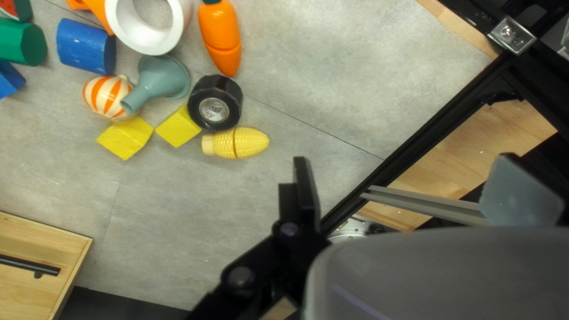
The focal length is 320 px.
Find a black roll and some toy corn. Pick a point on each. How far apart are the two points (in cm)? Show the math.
Black roll: at (225, 88), depth ≈ 32.5 cm
Toy corn: at (236, 143), depth ≈ 36.7 cm
Gap across the image ≈ 5.3 cm
Depth gap = 36.7 - 32.5 = 4.2 cm
Straight-line distance = sqrt(gap across the image^2 + depth gap^2) = sqrt(5.3^2 + 4.2^2) = 6.8 cm
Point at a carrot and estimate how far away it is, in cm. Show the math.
Pixel: (220, 35)
Opposite edges: (204, 42), (239, 35)
Span in the image = sqrt((239 - 204)^2 + (42 - 35)^2) = 36 px
True span ≈ 3.3 cm
Depth = focal length * true span / span in the image = 320 * 3.3 / 36 = 29.3 cm
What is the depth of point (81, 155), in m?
0.436
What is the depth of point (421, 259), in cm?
7.5
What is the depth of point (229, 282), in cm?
9.3
